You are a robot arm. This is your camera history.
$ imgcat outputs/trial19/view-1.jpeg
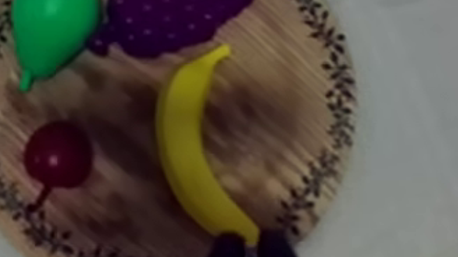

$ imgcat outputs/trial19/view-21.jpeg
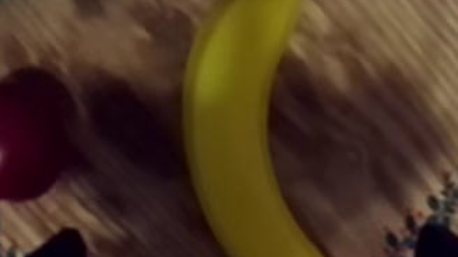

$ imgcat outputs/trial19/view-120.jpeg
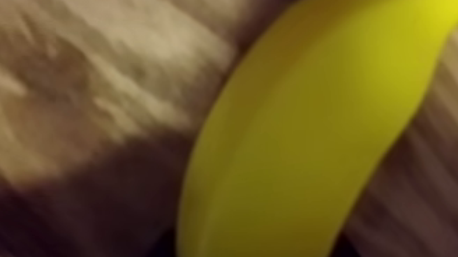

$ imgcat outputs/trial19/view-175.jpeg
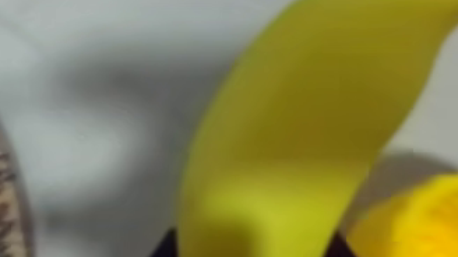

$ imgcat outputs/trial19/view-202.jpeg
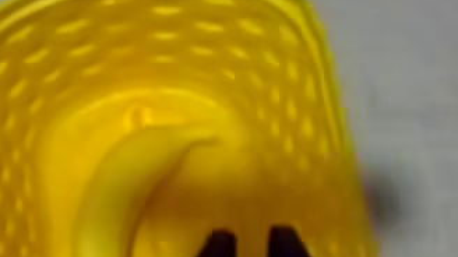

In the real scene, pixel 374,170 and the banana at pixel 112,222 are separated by 15.9 centimeters, point to point.
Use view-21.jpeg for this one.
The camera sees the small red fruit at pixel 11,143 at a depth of 18.5 centimeters.
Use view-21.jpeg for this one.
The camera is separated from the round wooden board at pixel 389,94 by 22.6 centimeters.
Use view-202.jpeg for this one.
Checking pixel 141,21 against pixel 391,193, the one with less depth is pixel 141,21.
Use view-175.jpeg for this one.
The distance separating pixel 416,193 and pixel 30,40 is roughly 24.0 centimeters.
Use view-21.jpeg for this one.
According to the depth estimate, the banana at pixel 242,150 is 19.5 centimeters from the camera.
